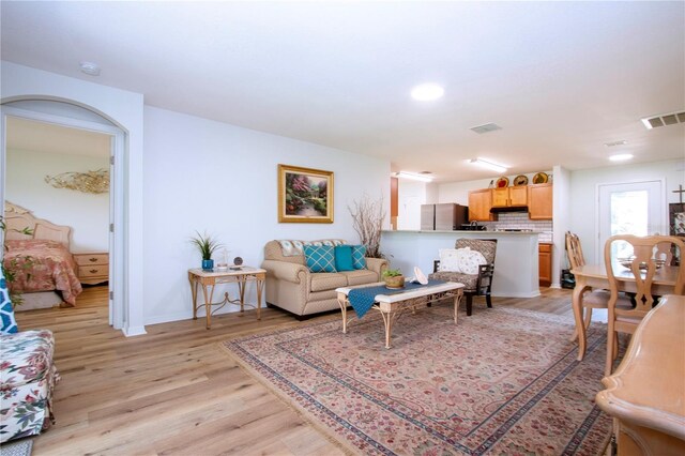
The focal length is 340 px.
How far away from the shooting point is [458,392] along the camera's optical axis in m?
2.20

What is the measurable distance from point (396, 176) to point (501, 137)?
295 centimetres

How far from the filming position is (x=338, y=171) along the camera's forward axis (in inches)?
220

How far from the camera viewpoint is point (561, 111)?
12.1ft

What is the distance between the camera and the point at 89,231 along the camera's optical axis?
6395 mm

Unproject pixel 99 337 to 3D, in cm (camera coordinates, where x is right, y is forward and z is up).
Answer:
(-237, 326, -107)

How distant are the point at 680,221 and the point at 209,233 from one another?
24.3ft

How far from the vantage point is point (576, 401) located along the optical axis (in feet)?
6.82

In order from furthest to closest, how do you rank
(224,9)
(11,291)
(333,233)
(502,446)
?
1. (333,233)
2. (11,291)
3. (224,9)
4. (502,446)

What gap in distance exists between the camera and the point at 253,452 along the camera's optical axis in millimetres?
1623

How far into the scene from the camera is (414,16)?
2.11m

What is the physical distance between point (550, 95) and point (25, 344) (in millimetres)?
4496

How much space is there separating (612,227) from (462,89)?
18.2 feet

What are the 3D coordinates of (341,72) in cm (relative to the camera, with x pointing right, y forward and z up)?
(0, 285, 132)

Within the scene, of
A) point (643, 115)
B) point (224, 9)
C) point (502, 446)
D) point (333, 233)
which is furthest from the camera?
point (333, 233)

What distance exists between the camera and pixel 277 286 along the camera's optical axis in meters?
4.27

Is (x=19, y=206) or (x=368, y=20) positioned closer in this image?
(x=368, y=20)

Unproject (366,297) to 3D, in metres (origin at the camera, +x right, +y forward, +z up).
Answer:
(0.22, 3.09, -0.64)

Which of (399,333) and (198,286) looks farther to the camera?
(198,286)

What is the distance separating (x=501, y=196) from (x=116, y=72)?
721 centimetres

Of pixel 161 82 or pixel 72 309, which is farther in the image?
pixel 72 309

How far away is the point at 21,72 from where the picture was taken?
2814 millimetres

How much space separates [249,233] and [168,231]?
1.00 m
